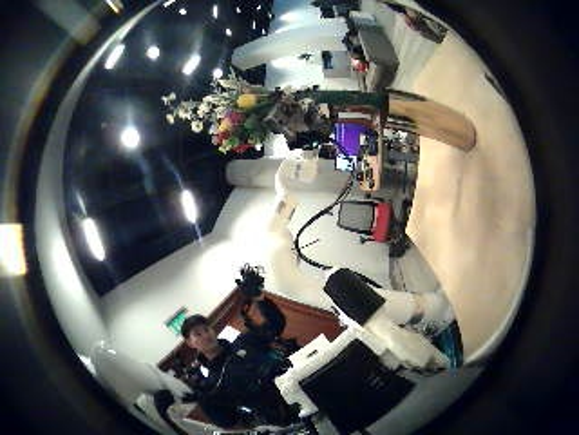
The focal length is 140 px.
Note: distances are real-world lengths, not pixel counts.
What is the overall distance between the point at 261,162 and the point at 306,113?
2.527 meters

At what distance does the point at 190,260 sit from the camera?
2080mm

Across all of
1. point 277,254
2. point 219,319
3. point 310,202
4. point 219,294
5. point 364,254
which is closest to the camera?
point 277,254

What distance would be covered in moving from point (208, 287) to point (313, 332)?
1.476 metres

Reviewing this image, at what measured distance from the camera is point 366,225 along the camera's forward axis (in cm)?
175.3

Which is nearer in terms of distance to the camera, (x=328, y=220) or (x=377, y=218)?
(x=377, y=218)

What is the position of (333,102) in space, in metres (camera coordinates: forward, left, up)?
(0.254, -0.113, 0.262)

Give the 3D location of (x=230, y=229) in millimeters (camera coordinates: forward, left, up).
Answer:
(2684, 1125, -307)

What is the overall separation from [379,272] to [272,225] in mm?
2113

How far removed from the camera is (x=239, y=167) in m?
2.824

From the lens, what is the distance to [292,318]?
4.697 ft

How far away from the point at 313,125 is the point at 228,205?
3.125 meters

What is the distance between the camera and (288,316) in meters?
1.456

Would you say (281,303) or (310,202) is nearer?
(281,303)

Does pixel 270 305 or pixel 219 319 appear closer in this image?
pixel 270 305

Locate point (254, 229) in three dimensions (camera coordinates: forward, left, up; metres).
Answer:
(2.542, 0.594, -0.283)

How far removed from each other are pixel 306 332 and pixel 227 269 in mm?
1441

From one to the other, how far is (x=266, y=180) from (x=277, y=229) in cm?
240.6

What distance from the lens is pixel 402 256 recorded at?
1.474 m

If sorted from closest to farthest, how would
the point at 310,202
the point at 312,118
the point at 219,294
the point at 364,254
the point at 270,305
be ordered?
the point at 312,118 < the point at 270,305 < the point at 219,294 < the point at 364,254 < the point at 310,202

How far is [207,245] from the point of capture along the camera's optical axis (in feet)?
8.109

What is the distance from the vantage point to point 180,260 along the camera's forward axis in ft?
6.727

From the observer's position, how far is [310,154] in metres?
0.486
